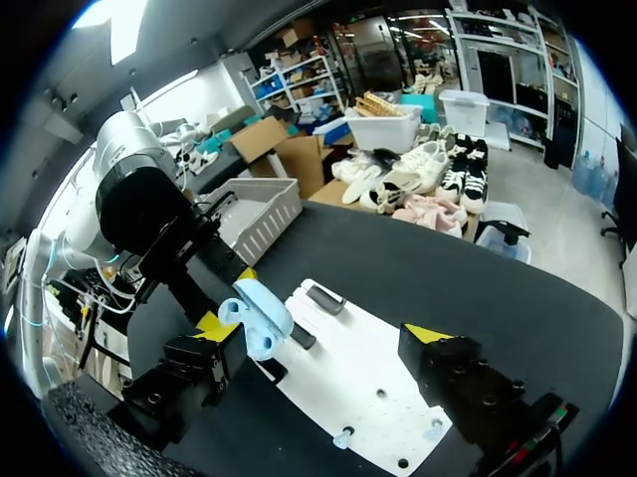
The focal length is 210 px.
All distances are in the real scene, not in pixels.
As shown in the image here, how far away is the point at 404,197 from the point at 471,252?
0.471 m

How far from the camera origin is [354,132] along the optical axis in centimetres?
107.6

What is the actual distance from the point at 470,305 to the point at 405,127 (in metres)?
0.970

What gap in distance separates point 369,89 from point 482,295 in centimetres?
377.9

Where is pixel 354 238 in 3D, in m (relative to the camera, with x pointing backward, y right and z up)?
(-0.383, 0.059, 0.019)

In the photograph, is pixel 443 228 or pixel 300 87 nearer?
pixel 443 228

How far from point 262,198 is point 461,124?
1.169 metres

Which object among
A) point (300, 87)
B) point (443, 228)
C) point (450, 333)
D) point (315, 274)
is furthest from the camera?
point (300, 87)

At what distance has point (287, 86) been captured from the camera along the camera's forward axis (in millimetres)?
3045

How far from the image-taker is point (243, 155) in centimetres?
113.0

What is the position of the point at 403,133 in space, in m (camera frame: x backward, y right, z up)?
(-0.897, 0.411, 0.592)

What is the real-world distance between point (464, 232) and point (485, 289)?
16.04 inches

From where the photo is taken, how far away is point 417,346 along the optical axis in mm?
80

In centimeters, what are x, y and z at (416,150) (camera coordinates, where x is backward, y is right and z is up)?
(-77.3, 40.5, 42.9)

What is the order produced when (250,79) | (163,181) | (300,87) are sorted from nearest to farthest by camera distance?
(163,181) → (300,87) → (250,79)

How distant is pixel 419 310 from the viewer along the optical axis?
0.841ft

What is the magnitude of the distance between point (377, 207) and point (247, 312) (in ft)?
2.234

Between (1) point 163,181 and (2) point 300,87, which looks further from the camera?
(2) point 300,87

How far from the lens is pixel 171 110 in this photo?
2651 mm

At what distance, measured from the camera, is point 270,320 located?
12.5 centimetres

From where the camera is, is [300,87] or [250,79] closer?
[300,87]

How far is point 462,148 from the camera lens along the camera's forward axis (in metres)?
0.773

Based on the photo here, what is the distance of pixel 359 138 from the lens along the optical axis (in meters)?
1.096
